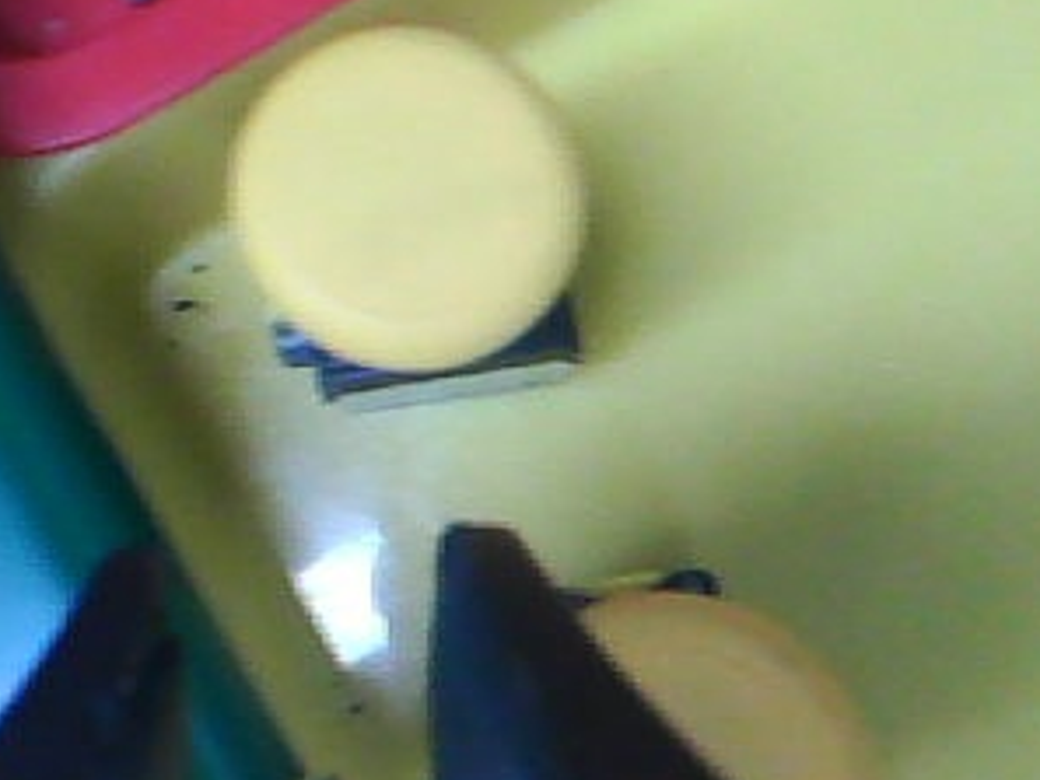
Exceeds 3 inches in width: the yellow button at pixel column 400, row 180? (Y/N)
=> N.
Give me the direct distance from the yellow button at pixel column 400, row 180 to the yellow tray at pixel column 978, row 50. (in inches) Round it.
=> 5 inches.
